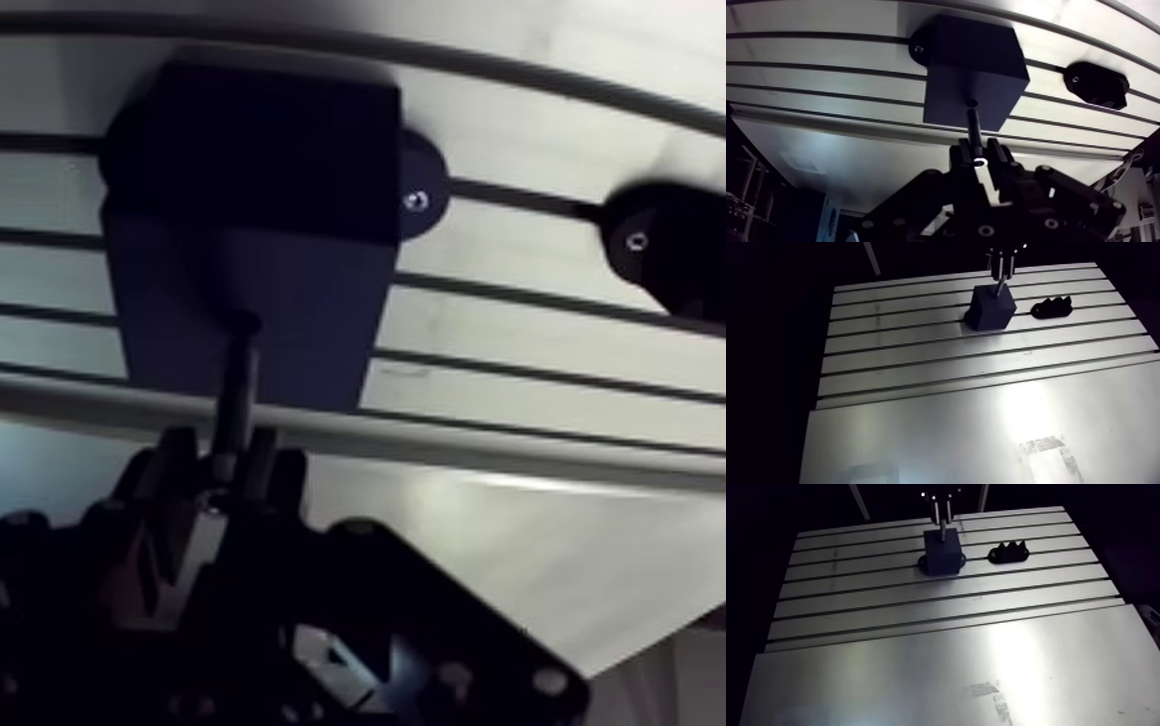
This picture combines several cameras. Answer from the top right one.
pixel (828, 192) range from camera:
65 cm.
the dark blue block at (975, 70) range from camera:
17 cm.
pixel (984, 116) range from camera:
22 cm.
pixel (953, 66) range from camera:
17 cm.
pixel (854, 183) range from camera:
56 cm.
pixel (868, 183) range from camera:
55 cm.
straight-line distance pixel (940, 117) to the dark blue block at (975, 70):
6 cm.
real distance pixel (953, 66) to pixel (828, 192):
62 cm.
